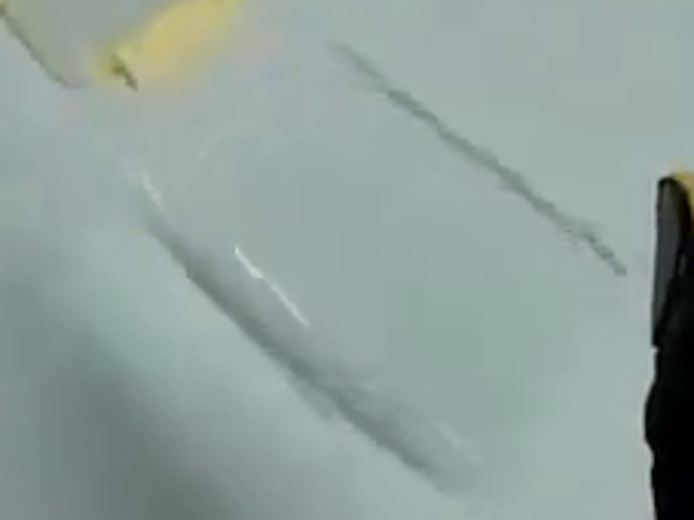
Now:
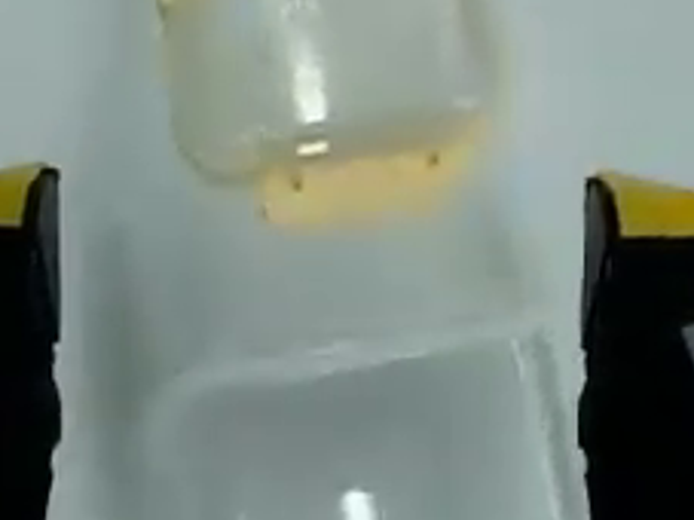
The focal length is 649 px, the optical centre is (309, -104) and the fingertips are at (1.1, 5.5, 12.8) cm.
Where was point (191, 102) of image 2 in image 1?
[44, 50]
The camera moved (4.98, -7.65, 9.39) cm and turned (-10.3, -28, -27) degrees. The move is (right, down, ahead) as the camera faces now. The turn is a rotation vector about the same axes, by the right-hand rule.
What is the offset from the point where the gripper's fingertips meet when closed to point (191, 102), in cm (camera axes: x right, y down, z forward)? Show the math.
Match in image 1: (44, 50)
Lens distortion: noticeable, but triangulation still works here
Without the rotation = (44, 50) rotated by (10.3, 28, 27) degrees = (356, -128)
Disparity in y = -128 − 102 = -230 px
Pixels from centre = -128 − (-104) = -24 px
Depth = (focal length × move down − pixels from centre × move ahead) / disparity = (649 × (-7.65) − (-24) × 9.39) / (-230) = (-4964.85 − (-225.36)) / (-230) = -4739.49 / (-230) = 20.6 cm
Right of the camera ≈ -3.9 cm
Down from the camera ≈ 6.9 cm
From the fingertips = (right, down, depth) − fingertips = (-3.9, 6.9, 20.6) − (1.1, 5.5, 12.8) = (-5.0, 1.4, 7.8) cm
Between the fingers? no
